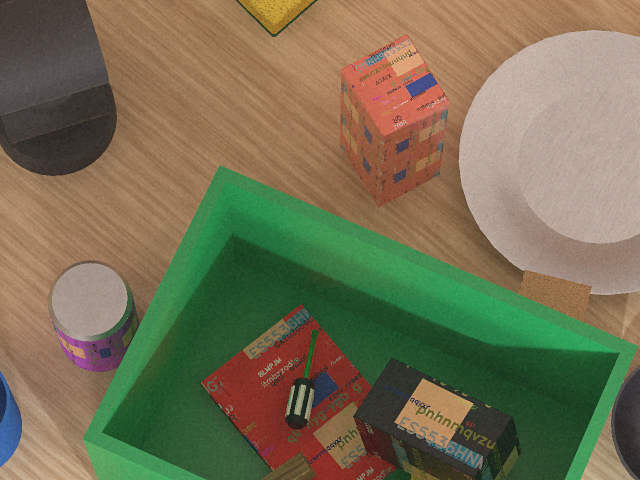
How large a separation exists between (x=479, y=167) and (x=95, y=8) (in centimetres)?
39.9

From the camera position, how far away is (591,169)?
7.685 feet

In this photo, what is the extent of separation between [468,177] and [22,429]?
468mm

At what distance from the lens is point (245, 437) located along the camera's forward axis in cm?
225.3

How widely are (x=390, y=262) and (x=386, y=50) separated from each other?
0.20 m

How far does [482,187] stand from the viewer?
232.4 centimetres

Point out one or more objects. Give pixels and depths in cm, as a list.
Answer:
- can (93, 314): 218.8 cm

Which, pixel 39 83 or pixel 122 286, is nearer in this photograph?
pixel 39 83

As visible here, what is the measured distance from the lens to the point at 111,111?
2329 millimetres

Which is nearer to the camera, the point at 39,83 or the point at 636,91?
the point at 39,83

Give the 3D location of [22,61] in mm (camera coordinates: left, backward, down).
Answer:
(240, -2026, -144)

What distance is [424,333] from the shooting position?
226.0cm

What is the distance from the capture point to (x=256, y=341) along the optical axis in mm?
2279

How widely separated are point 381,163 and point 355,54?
0.20 meters

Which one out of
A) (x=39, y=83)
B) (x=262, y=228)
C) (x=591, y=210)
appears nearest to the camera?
(x=39, y=83)

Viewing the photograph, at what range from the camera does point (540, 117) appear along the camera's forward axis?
235.9 cm

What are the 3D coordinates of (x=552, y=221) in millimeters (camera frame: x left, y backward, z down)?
(-215, -2326, -17)

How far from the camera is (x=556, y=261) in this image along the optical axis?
2304mm
